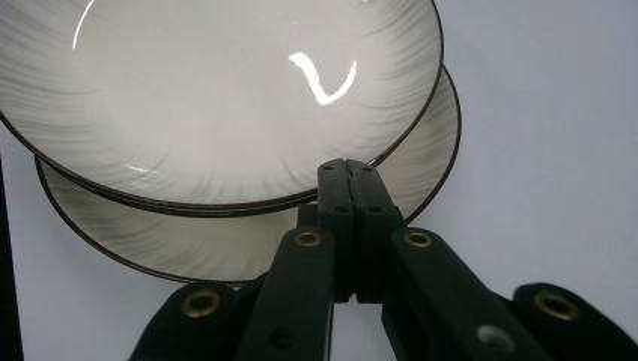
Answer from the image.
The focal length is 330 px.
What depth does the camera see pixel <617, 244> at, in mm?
149

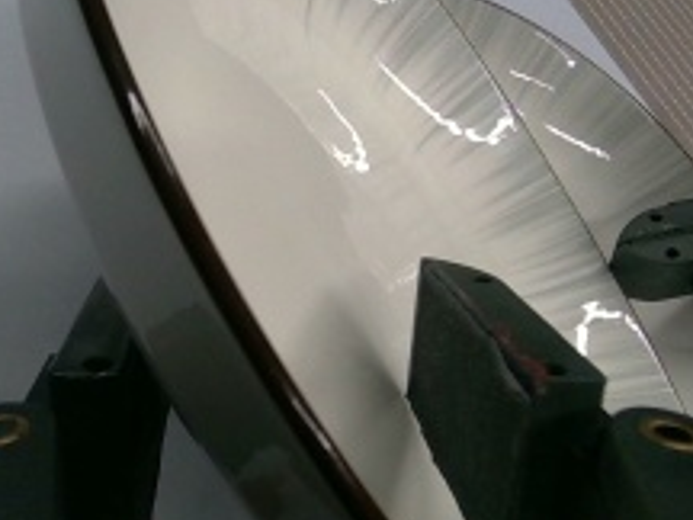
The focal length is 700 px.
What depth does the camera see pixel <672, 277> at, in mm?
198

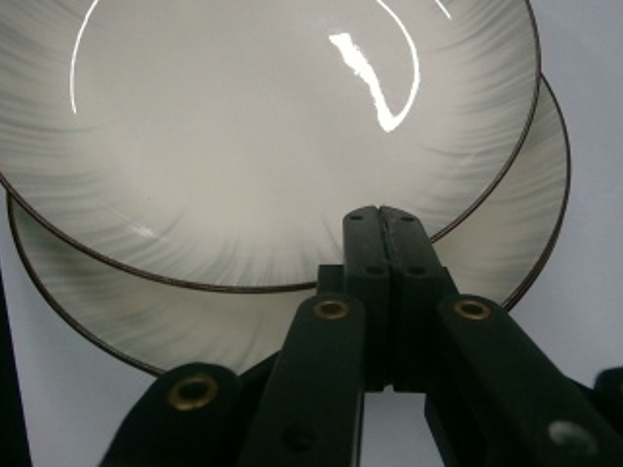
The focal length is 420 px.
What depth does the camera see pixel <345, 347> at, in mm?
63

